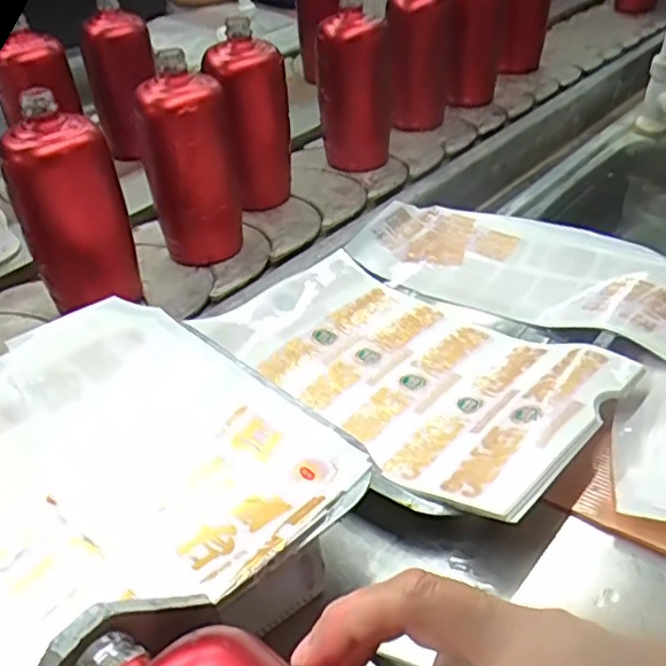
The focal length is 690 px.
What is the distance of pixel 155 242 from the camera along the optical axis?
28.46 inches

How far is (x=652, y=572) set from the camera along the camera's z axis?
0.392 m

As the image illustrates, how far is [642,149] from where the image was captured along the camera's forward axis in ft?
3.020

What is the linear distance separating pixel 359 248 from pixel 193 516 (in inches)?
14.52

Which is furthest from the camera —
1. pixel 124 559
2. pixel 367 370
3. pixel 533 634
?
pixel 367 370

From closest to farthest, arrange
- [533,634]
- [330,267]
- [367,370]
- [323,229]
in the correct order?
1. [533,634]
2. [367,370]
3. [330,267]
4. [323,229]

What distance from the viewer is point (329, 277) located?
2.139 ft

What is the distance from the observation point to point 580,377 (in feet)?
1.617

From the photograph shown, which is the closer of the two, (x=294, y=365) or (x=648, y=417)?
(x=648, y=417)

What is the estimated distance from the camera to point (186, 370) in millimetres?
488

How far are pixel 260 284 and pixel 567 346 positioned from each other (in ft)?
0.885

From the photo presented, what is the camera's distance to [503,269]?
658 millimetres

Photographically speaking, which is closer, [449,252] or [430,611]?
[430,611]

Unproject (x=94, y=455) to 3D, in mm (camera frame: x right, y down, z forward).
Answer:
(-151, 78, 439)

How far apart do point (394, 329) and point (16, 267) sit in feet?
1.272

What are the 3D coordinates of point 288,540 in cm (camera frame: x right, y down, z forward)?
(-2.2, 10.4, 34.5)

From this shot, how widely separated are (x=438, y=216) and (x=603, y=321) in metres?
0.242

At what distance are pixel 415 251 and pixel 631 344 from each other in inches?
9.57

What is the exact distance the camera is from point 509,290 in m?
0.629

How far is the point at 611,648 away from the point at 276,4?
6.289 ft

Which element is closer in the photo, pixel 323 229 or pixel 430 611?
pixel 430 611

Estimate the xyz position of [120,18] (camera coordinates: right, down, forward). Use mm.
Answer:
(-261, -387, 859)

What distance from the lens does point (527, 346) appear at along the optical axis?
553 mm
